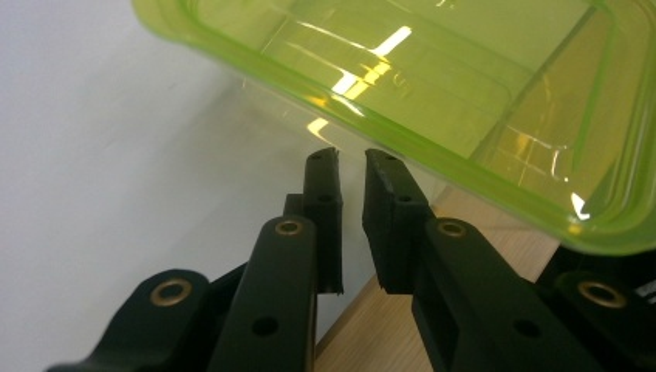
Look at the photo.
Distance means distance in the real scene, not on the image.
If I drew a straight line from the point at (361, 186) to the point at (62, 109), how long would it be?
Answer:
12.0 cm
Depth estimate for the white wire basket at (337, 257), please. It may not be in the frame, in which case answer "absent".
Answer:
absent
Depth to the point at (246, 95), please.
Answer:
13.3 cm
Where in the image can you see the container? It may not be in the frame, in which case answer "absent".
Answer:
(433, 86)
